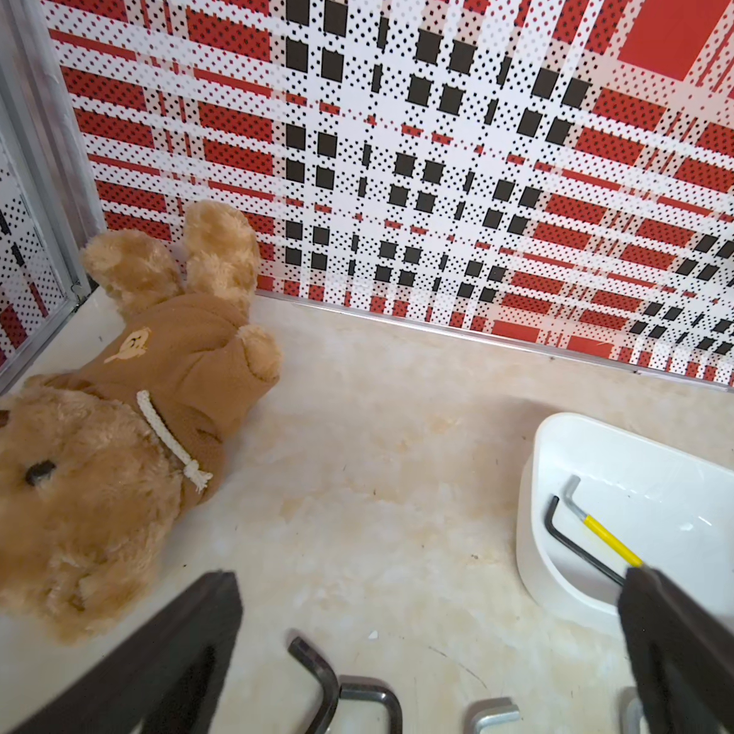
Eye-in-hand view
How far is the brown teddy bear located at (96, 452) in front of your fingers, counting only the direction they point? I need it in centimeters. Still 13.4 centimeters.
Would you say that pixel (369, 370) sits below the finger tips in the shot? No.
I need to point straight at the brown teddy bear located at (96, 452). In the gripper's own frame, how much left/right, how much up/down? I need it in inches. Move the gripper 7.6 inches left and 2.9 inches down.
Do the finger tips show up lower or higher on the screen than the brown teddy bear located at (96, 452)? In the image, the finger tips appear lower than the brown teddy bear located at (96, 452).
